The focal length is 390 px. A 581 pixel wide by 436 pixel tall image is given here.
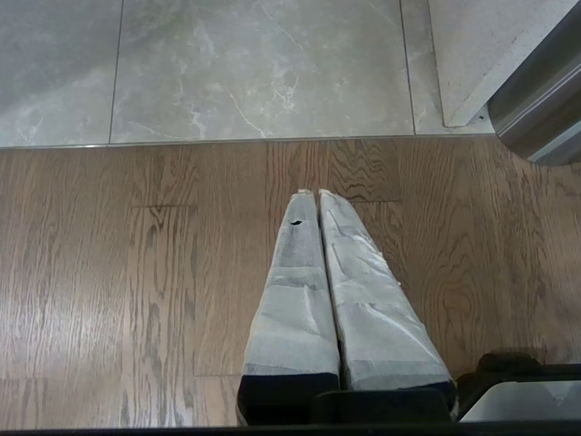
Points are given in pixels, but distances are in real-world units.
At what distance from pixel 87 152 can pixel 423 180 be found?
66.1 centimetres

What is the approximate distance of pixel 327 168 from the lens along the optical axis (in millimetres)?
768

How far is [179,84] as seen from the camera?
813 millimetres

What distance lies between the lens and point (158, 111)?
2.615ft

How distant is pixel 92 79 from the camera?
815 millimetres

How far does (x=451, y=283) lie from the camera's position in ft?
2.35

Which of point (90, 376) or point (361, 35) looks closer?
point (90, 376)

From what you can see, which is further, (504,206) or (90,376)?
(504,206)

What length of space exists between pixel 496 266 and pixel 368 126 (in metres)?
0.36

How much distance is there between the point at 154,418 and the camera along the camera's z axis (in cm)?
64.9

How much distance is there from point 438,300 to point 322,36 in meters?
0.58

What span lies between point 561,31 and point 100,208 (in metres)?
0.82

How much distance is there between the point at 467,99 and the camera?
689mm

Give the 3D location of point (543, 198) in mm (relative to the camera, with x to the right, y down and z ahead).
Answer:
(480, -37, 754)

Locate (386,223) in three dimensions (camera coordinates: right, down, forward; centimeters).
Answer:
(17.9, 1.1, 74.1)

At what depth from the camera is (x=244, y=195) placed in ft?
2.47

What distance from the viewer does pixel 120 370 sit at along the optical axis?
0.67 meters

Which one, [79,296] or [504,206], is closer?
[79,296]

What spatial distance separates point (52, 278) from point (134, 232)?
16.8 cm

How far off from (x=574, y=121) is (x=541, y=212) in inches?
7.19

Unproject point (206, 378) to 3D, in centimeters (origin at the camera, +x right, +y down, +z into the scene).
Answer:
(-14.4, 27.6, 66.8)
